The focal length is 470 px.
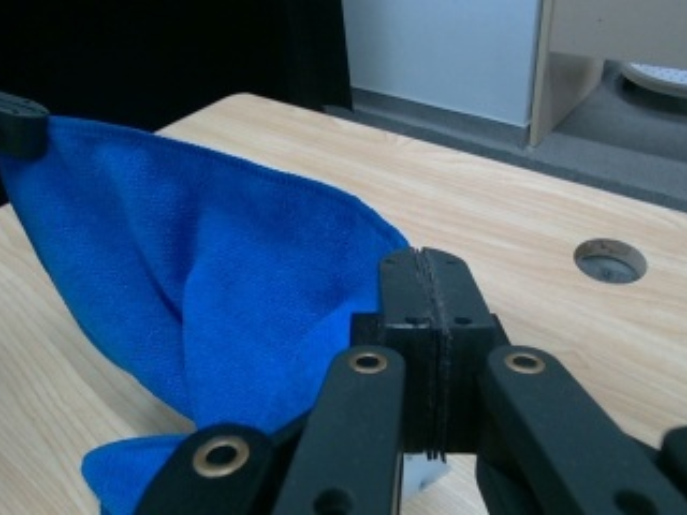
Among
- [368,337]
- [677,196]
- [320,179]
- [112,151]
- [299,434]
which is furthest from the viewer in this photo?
[677,196]

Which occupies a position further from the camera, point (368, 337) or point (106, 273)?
point (106, 273)

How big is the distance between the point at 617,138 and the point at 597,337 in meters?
1.507

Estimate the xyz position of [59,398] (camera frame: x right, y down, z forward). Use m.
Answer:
(-0.187, 0.093, 0.320)

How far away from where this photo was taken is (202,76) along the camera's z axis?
146.6 centimetres

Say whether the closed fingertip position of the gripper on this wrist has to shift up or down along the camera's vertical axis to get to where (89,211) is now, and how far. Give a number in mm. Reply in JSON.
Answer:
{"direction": "up", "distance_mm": 30}

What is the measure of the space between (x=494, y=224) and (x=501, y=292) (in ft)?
0.261

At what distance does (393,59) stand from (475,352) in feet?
6.015

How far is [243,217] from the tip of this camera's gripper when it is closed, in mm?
132

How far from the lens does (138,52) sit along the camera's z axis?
4.268 feet

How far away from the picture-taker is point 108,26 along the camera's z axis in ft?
4.030

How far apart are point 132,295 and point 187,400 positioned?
61 mm

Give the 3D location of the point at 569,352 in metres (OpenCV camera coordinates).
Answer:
(0.140, 0.059, 0.279)

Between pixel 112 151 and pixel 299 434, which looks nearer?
pixel 299 434

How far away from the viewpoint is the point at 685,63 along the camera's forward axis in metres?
1.120

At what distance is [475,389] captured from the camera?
0.076 metres

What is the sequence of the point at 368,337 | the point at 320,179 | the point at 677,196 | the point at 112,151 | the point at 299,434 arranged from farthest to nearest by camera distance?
1. the point at 677,196
2. the point at 320,179
3. the point at 112,151
4. the point at 368,337
5. the point at 299,434

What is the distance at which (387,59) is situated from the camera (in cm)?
175.7

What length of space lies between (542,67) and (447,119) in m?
0.412

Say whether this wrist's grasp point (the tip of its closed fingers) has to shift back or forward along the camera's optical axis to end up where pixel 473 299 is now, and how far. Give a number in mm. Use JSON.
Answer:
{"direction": "back", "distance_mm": 26}

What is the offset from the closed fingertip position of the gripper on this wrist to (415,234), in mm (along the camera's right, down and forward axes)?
(44, -25, 276)

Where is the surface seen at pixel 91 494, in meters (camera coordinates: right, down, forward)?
(-0.139, 0.131, 0.267)

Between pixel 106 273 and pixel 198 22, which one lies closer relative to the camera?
pixel 106 273

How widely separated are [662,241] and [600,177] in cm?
118.0

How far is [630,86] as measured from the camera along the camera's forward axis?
5.705 ft

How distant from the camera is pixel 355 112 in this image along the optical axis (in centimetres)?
194.9

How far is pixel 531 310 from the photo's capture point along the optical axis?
1.014ft
